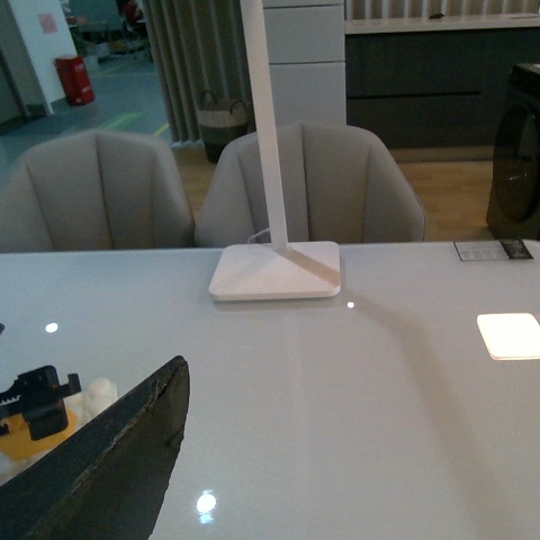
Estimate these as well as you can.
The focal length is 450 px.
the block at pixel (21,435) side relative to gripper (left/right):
left
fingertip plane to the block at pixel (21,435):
18 cm
